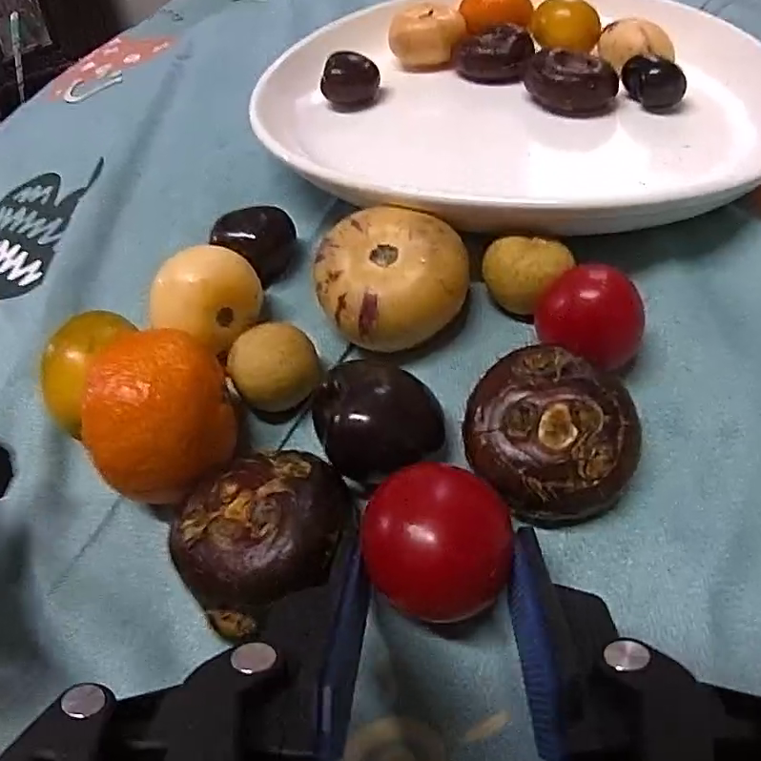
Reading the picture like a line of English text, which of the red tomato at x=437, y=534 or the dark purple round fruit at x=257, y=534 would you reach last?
the red tomato
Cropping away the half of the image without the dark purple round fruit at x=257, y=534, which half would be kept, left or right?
left
